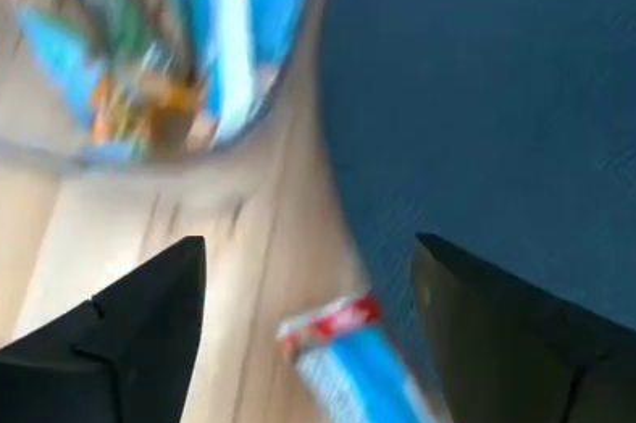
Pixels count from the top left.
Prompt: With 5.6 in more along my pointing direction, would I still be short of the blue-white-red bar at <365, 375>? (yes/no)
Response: No.

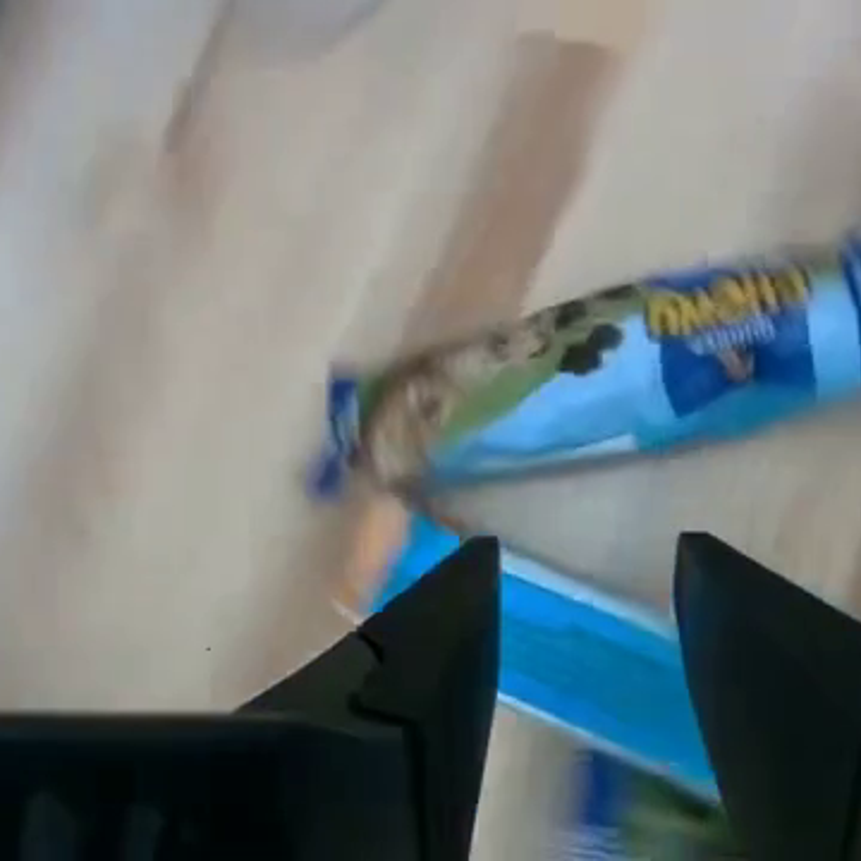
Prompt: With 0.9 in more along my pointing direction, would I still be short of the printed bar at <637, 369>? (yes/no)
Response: Yes.

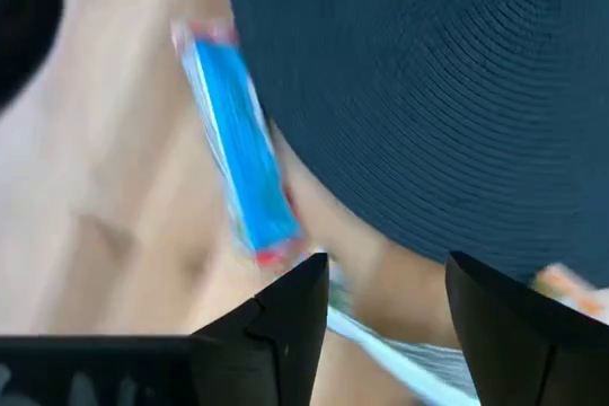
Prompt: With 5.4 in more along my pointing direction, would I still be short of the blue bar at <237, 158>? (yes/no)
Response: No.

